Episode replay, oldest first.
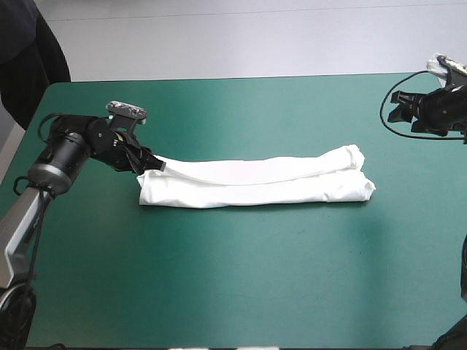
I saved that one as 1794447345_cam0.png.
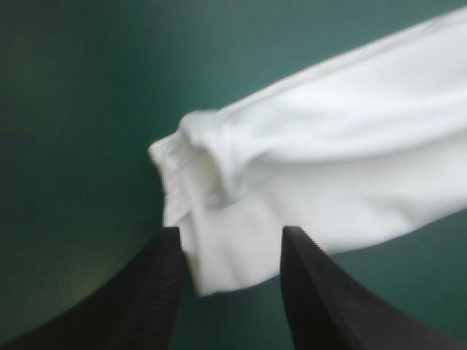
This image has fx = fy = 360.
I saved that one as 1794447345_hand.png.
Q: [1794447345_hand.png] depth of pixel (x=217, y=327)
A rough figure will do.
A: ~252 millimeters
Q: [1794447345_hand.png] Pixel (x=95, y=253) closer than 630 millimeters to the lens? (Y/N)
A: Y
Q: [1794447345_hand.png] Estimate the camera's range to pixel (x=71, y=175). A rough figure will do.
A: ~263 millimeters
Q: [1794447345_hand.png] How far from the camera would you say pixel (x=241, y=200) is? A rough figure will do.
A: ~247 millimeters
